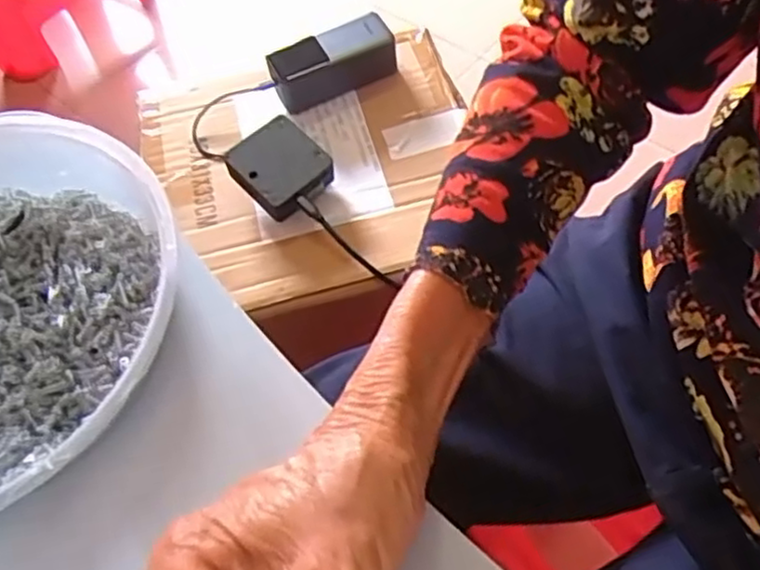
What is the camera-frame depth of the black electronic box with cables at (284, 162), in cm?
63.2
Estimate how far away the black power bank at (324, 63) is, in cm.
71.6
